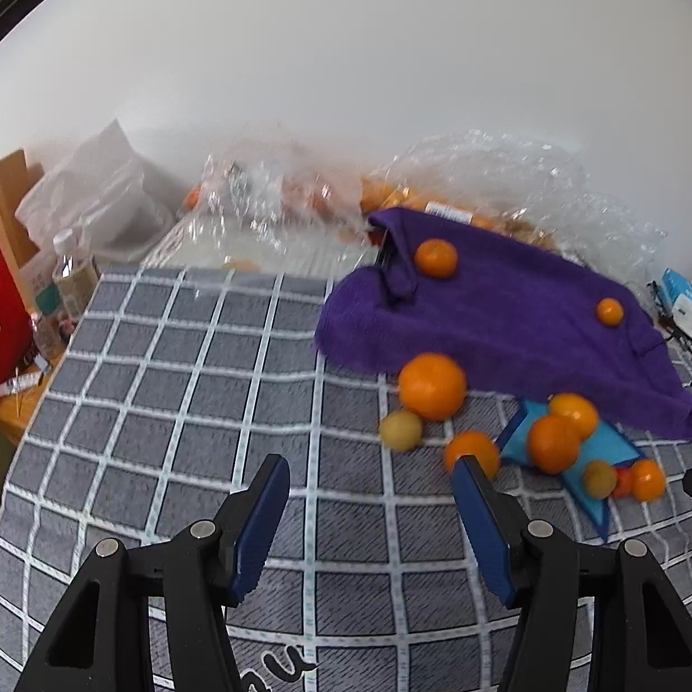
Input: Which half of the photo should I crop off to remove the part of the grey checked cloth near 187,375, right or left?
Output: left
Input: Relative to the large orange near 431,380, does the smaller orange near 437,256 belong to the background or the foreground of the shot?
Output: the background
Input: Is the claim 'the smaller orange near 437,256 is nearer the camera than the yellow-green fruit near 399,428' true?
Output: no
